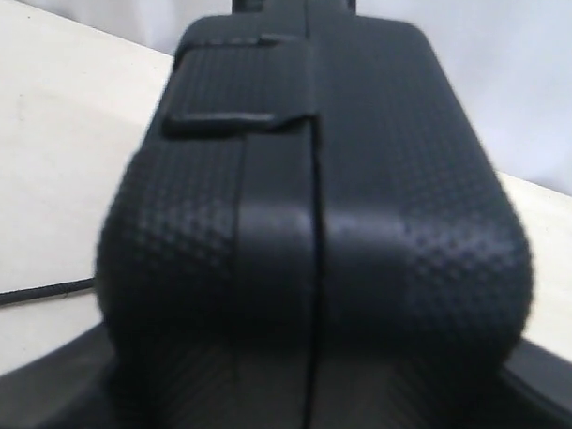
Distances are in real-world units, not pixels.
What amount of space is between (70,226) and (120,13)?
292 millimetres

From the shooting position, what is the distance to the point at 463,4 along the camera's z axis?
413mm

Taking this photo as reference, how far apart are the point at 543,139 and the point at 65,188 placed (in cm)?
45.0

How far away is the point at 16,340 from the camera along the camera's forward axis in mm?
255

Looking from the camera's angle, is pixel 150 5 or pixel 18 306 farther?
pixel 150 5

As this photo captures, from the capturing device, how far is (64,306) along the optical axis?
0.276 m

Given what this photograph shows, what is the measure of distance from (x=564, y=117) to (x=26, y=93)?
50.2cm

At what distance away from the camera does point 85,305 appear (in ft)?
0.918

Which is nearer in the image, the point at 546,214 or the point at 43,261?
the point at 43,261

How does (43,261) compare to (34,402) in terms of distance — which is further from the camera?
(43,261)

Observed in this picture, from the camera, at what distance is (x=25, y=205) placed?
12.59 inches

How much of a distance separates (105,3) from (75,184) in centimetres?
25.6

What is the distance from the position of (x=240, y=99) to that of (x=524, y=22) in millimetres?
433

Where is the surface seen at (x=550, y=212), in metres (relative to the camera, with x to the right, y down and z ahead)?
(0.264, -0.002, 0.468)

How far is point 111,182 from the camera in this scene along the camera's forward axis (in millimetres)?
353

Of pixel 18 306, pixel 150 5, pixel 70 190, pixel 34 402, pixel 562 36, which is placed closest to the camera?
pixel 34 402

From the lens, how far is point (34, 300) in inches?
10.84

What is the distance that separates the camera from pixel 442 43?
17.34 inches

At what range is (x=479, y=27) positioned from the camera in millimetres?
422

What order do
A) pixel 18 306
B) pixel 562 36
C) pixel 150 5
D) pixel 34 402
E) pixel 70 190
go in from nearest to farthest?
1. pixel 34 402
2. pixel 18 306
3. pixel 70 190
4. pixel 562 36
5. pixel 150 5

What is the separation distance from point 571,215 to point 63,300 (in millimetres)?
466

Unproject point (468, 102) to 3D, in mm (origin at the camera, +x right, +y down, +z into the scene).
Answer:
(186, -114, 471)

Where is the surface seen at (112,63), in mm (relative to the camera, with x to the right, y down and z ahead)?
(-178, -155, 468)
